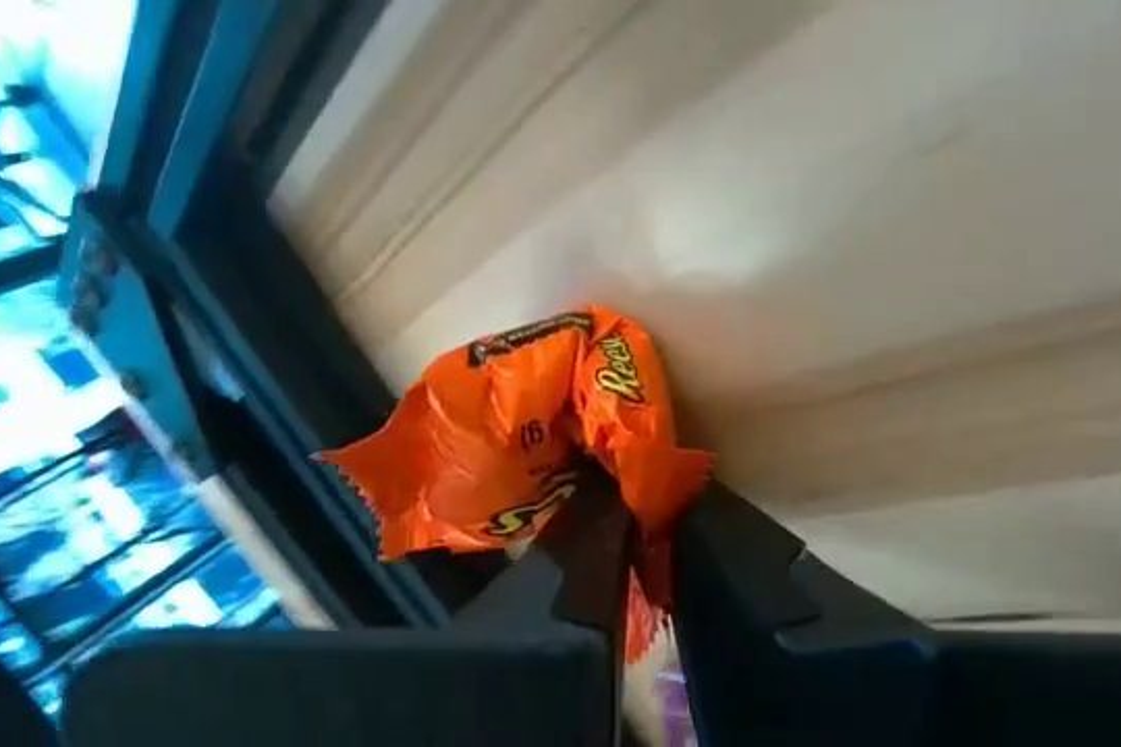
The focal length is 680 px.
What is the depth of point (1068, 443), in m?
0.072
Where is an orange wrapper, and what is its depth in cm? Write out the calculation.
Position in the image: (542, 393)
Opposite edges: (485, 548), (583, 308)
Size in the image = sqrt((583 - 485)**2 + (548 - 308)**2) = 259 px
Real size ~ 3.7 cm
Distance from the camera = focal length * real size / size in the image = 680 * 3.7 / 259 = 9.7 cm
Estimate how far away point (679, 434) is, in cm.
10.5
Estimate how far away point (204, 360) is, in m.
0.150
